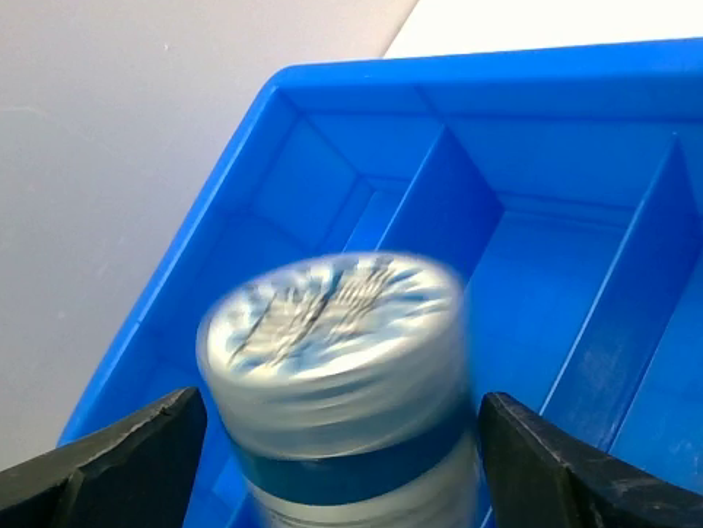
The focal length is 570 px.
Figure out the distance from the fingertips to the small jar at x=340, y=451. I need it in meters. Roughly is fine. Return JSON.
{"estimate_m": 0.03}
